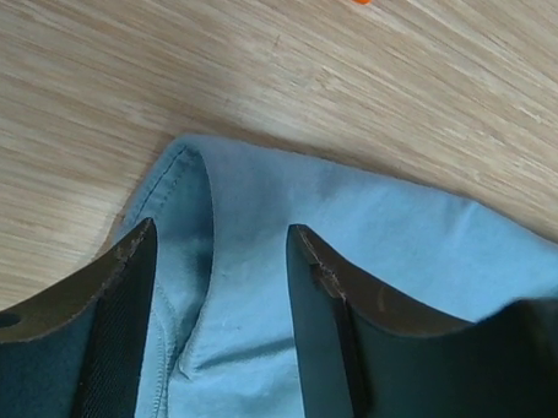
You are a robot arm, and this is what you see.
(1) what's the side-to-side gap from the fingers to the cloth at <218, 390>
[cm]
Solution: left by 0.4
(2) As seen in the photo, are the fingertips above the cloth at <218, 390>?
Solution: yes
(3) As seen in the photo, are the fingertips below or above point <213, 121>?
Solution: below
